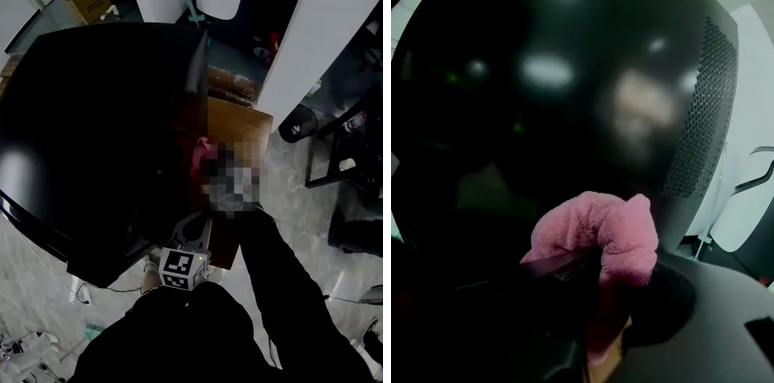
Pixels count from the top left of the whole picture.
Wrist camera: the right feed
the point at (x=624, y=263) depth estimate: 7.2 centimeters
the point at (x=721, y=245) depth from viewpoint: 59.4 centimeters
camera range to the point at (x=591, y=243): 9.9 centimeters
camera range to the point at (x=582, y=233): 10.1 centimeters
